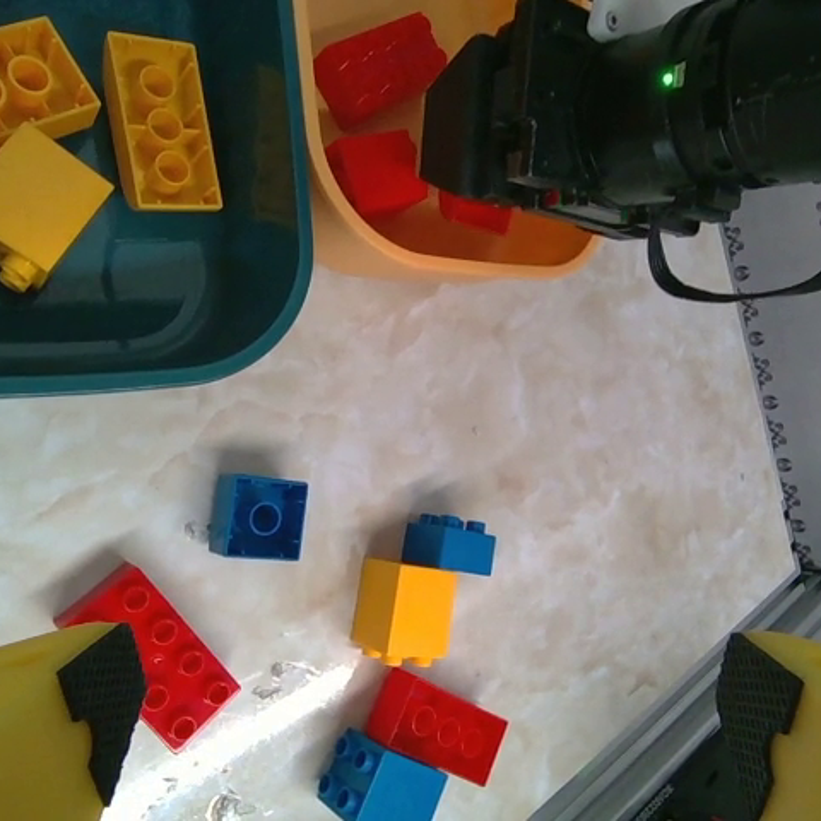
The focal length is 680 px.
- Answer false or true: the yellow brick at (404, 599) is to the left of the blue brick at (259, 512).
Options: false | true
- false
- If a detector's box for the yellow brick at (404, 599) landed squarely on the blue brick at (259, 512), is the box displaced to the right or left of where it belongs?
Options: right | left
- left
